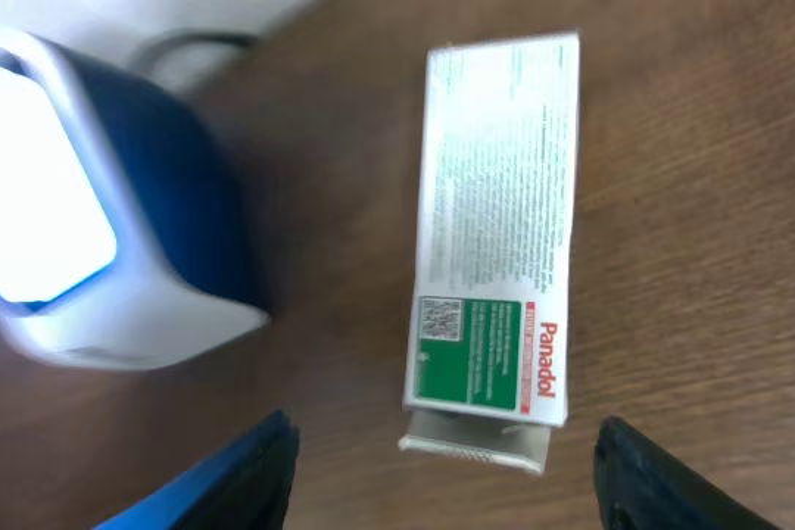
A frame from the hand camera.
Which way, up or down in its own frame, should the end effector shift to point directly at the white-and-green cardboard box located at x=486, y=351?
down

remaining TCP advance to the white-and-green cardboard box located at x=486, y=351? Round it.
0.08 m

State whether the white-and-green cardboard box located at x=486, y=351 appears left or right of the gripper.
right

